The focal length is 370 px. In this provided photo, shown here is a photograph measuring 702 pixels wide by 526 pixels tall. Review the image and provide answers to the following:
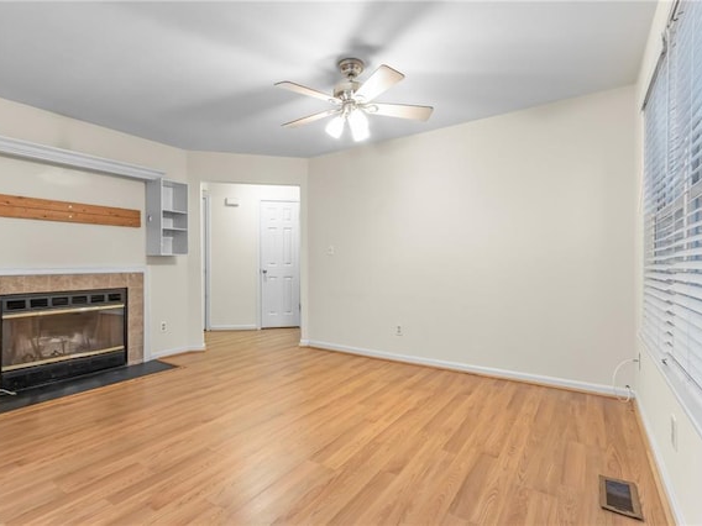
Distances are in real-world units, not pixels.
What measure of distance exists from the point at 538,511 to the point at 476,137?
3194mm

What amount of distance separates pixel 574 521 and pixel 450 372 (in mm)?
2222

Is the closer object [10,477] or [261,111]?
[10,477]

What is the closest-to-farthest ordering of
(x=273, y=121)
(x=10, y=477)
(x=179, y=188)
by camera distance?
(x=10, y=477)
(x=273, y=121)
(x=179, y=188)

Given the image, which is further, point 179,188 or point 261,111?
point 179,188

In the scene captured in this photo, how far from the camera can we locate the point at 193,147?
4.61 meters

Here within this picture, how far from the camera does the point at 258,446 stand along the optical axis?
2.32 m

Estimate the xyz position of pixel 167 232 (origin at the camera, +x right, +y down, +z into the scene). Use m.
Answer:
(-2.25, -0.37, 4.55)

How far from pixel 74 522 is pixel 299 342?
3.68 m

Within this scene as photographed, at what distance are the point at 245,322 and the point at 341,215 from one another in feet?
9.00

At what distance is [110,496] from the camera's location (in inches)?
71.6

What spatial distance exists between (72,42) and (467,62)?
8.56 ft

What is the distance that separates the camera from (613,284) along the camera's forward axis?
311 centimetres

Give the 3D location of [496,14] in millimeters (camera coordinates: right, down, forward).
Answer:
(816, -1400, 2099)

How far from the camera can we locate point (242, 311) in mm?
6290

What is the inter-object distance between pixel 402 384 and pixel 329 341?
165 cm

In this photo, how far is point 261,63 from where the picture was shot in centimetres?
263

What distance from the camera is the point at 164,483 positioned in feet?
6.33

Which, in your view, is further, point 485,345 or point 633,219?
point 485,345

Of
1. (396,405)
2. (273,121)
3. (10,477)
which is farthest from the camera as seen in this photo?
(273,121)

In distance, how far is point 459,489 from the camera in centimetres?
188

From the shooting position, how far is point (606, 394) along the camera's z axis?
10.2 ft

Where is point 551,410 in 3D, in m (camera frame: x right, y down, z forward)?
(1.53, 1.13, 2.85)
